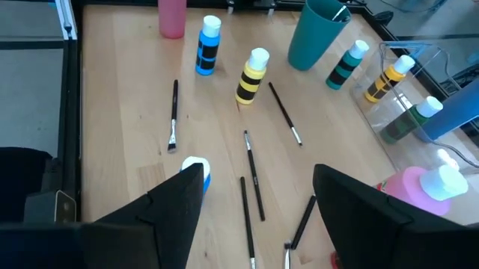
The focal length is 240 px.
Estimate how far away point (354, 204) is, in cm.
7.5
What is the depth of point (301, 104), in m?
0.45
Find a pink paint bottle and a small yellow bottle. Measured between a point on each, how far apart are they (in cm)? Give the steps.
Pink paint bottle: pixel (174, 12), depth ≈ 43.1 cm
Small yellow bottle: pixel (255, 66), depth ≈ 35.6 cm
Gap in the image plane ≈ 18.2 cm
Depth gap = 43.1 − 35.6 = 7.5 cm
Distance = √(gap in the image plane² + depth gap²) = √(18.2² + 7.5²) = 19.7 cm
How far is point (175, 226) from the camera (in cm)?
7.3
